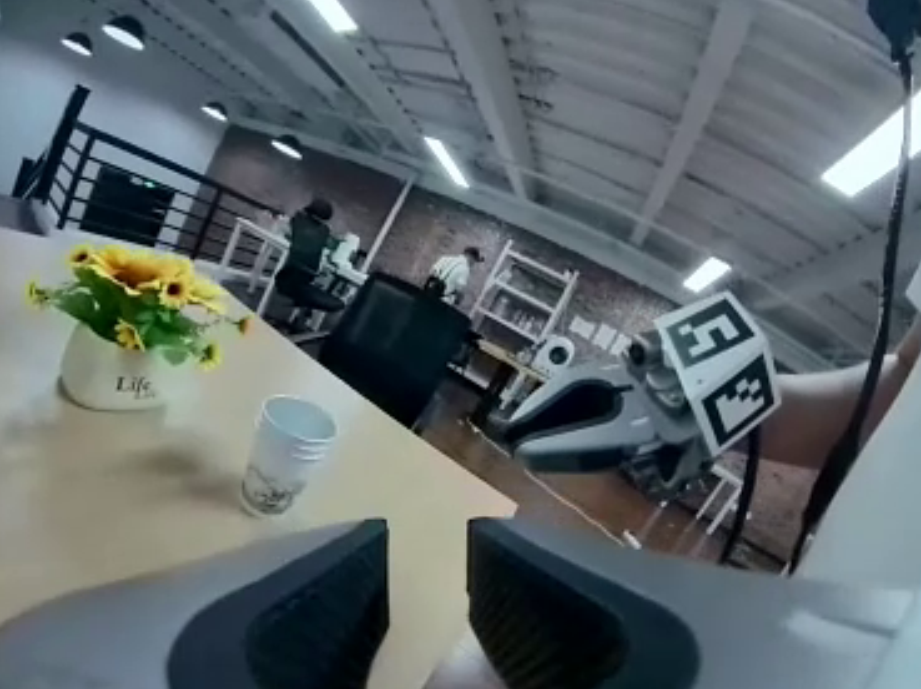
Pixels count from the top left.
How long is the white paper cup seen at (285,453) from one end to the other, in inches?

I'd put the white paper cup seen at (285,453) at 4.5 inches.

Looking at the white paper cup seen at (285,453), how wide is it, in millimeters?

Roughly 57 millimeters.

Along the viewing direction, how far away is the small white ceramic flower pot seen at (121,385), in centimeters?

About 33.1 centimeters.

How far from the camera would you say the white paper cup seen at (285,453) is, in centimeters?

Maybe 30.4 centimeters.

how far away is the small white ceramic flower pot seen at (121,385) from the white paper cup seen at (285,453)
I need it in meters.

Estimated: 0.200 meters.

